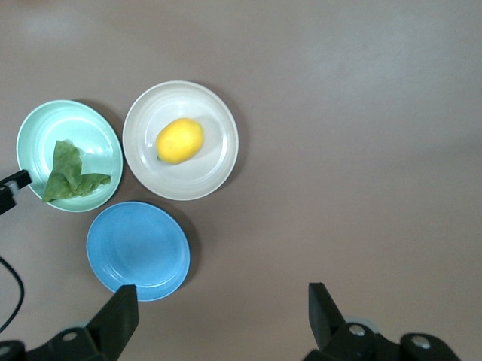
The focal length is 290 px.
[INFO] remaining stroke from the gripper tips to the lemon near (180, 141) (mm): 290
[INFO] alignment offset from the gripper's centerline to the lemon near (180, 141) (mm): left: 81; up: 87
